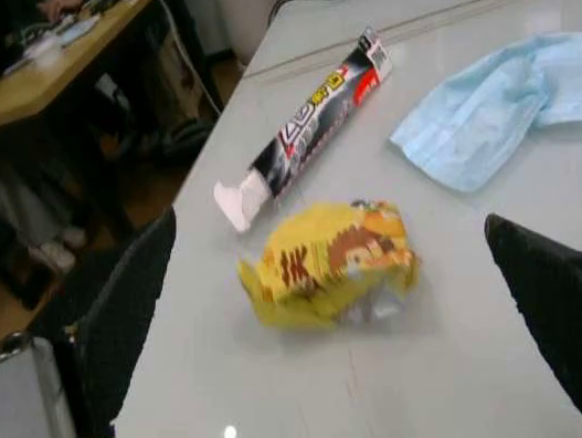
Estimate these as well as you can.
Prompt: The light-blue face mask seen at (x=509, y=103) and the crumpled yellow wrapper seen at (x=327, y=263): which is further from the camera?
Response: The light-blue face mask sits farther back.

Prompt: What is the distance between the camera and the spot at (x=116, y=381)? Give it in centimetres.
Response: About 8.2 centimetres.

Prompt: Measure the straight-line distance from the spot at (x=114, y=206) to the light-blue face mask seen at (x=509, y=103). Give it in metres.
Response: Approximately 1.140 metres.

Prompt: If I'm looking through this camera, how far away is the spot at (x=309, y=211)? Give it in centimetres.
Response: Looks like 22.2 centimetres.

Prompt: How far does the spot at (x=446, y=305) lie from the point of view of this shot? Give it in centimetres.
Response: 19.7 centimetres from the camera.

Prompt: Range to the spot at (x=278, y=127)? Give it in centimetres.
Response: Roughly 36.2 centimetres.

